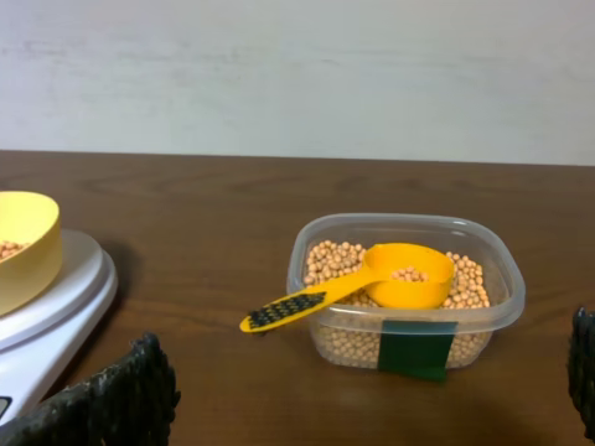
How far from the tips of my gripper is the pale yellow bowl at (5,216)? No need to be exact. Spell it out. thirty-six centimetres
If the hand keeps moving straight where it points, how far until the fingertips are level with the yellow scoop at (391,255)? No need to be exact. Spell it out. twenty centimetres
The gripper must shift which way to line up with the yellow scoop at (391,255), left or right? right
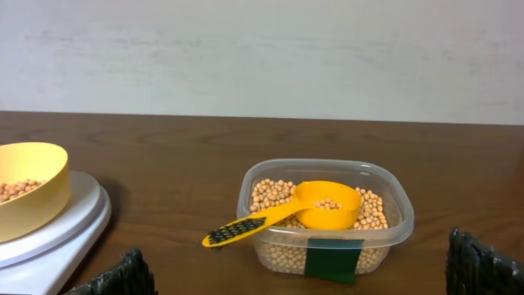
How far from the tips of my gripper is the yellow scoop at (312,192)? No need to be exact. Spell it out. twenty-two centimetres
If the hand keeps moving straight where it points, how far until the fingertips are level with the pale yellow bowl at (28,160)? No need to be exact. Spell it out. twenty-two centimetres
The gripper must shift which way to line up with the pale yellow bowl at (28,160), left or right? left
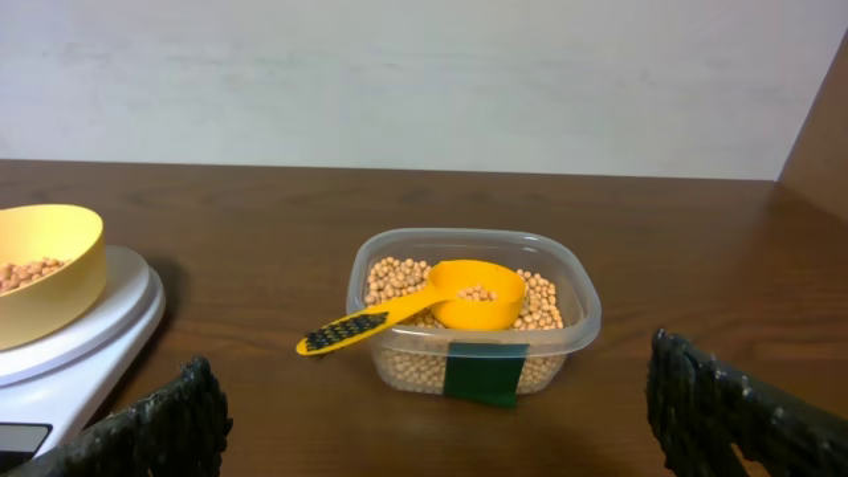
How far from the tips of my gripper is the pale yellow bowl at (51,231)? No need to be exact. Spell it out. thirty-six centimetres
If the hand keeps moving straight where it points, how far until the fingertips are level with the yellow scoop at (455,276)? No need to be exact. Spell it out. twenty centimetres
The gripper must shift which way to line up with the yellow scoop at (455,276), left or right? right
